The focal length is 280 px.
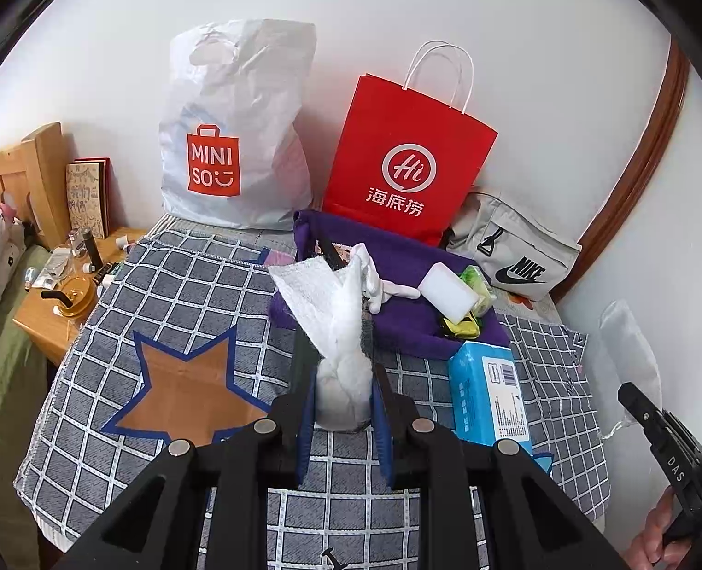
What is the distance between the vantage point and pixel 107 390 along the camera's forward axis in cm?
19.9

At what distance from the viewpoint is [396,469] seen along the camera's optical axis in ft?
0.20

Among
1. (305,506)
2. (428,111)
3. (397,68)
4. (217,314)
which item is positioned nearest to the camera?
(305,506)

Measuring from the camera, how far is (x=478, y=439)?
25.6 centimetres

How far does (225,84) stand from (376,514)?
493 millimetres

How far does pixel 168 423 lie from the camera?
21.2cm

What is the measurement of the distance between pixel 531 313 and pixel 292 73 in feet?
2.05

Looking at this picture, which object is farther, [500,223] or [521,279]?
[521,279]

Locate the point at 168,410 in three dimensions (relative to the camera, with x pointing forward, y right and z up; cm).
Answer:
(22.1, -18.3, -12.4)

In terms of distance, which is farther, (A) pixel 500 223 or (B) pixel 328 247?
(A) pixel 500 223

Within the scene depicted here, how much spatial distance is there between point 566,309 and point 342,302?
0.85 metres

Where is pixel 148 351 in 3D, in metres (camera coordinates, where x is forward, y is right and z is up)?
(0.249, -0.225, -0.072)

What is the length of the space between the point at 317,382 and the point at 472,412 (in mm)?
259

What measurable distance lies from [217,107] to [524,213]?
538mm

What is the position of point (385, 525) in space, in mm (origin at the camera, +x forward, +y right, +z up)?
(207, 38, -239)

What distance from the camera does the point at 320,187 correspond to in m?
0.53

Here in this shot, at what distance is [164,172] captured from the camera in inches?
13.39

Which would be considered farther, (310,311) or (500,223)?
(500,223)

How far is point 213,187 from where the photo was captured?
0.34 meters

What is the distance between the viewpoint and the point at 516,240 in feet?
1.58

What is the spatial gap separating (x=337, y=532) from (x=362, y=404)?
20.4 cm

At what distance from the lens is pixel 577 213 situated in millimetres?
566

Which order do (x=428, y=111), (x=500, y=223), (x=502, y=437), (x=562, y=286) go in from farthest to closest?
(x=562, y=286)
(x=500, y=223)
(x=428, y=111)
(x=502, y=437)
